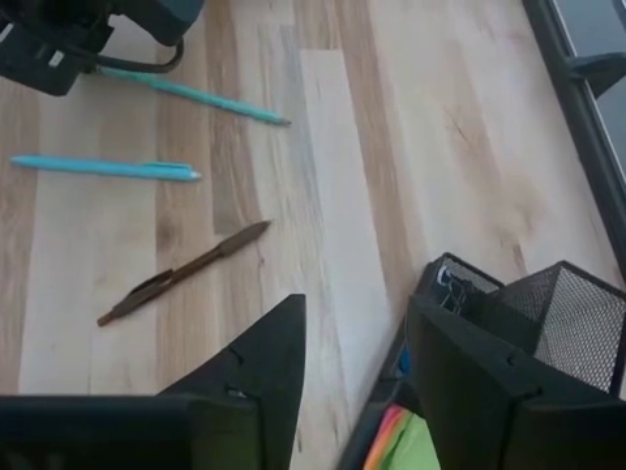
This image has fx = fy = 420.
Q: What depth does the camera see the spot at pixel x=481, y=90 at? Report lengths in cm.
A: The camera is 43.1 cm from the spot at pixel x=481, y=90.
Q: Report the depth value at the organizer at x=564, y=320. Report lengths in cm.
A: Maybe 25.4 cm.
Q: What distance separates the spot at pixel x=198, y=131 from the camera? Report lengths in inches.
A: Roughly 14.3 in.
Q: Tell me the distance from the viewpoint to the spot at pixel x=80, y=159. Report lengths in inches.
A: 13.2 in or so.
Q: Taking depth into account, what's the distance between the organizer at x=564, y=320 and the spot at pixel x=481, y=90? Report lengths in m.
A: approx 0.267 m
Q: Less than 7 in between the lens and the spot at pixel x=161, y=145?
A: Nope.
